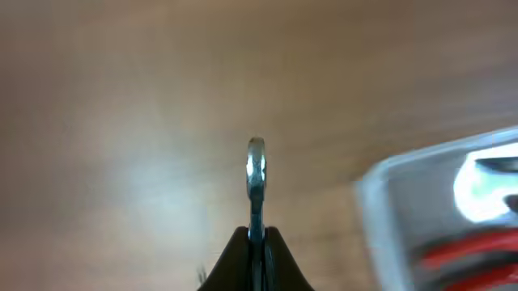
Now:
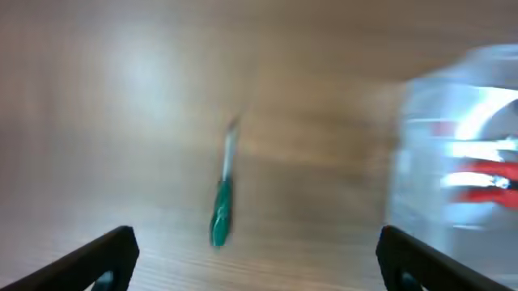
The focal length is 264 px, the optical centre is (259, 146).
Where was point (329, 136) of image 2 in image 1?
[299, 249]
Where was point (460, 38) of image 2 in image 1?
[397, 111]
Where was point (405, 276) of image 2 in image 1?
on the gripper
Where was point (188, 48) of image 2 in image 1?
[140, 200]
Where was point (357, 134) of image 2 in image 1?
[327, 239]
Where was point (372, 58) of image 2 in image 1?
[316, 158]
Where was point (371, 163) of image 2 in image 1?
[354, 267]
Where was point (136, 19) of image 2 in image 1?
[90, 188]
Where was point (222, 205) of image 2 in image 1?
out of view
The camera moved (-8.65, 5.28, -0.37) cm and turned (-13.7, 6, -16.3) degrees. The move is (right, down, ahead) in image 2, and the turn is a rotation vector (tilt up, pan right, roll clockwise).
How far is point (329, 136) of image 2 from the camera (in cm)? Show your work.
Same point in image 1: (299, 249)
Lens distortion: small
Without the rotation = (299, 249) rotated by (13.7, -6, 16.3) degrees = (250, 184)
Shift in x = 250 - 329 = -79 px
Pixels from centre = 250 - 259 = -9 px
Depth = (focal length * move right - pixels from centre * move ahead) / shift = (264 * (-8.65) - (-9) * (-0.37)) / (-79) = (-2283.6 - 3.33) / (-79) = -2286.93 / (-79) = 28.9 cm
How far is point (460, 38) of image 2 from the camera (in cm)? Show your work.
Same point in image 1: (397, 111)
Lens distortion: small
Without the rotation = (397, 111) rotated by (13.7, -6, 16.3) degrees = (382, 85)
Shift in x = 382 - 460 = -78 px
Pixels from centre = 382 - 259 = 123 px
Depth = (focal length * move right - pixels from centre * move ahead) / shift = (264 * (-8.65) - 123 * (-0.37)) / (-78) = (-2283.6 - (-45.51)) / (-78) = -2238.09 / (-78) = 28.7 cm
